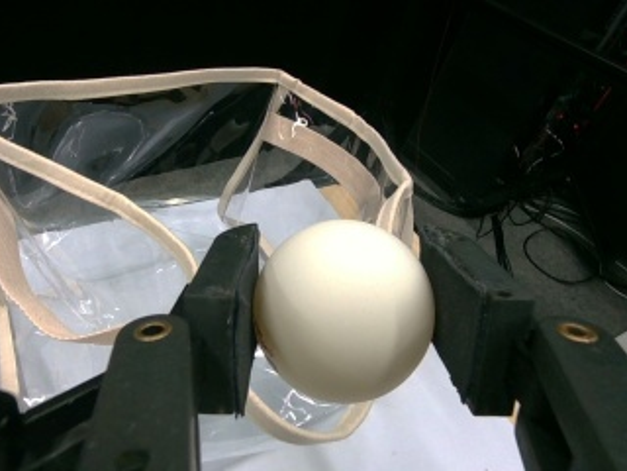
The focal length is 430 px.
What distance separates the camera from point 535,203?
5.788ft

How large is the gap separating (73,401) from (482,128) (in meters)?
1.556

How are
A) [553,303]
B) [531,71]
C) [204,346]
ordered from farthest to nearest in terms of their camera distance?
[553,303], [531,71], [204,346]

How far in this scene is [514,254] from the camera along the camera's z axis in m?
1.515

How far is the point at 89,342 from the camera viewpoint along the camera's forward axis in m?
0.205

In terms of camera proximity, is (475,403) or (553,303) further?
(553,303)

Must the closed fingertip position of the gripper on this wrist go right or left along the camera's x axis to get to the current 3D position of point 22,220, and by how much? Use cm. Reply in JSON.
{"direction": "left", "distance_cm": 17.6}

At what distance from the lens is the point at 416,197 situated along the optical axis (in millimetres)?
1651

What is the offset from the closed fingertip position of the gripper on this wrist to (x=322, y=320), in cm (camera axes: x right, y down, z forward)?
(-0.5, 1.1, -2.8)

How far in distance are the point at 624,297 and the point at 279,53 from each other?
4.532 feet

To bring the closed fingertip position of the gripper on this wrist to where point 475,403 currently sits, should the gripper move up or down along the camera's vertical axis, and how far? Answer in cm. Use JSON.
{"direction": "down", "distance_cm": 2.4}

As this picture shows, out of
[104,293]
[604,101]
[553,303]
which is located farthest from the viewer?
[604,101]

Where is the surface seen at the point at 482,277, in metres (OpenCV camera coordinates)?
(0.031, 0.008, 0.078)

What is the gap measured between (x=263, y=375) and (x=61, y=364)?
158mm

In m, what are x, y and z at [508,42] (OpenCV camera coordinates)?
(0.573, -0.568, 1.255)

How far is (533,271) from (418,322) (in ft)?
5.158

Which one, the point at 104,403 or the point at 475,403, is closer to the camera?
the point at 104,403

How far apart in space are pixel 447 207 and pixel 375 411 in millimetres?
1379

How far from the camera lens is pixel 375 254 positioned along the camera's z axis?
0.301 feet

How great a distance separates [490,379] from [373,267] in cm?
3.0

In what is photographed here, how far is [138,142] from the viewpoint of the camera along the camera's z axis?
30.7cm

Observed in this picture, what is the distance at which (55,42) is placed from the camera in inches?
36.92

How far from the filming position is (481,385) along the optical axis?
0.076 meters

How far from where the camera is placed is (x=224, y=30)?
42.88 inches

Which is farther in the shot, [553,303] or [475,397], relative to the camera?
[553,303]

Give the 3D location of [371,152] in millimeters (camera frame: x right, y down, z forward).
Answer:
(41, -59, 301)

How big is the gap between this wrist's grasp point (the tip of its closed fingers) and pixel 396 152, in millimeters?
1544
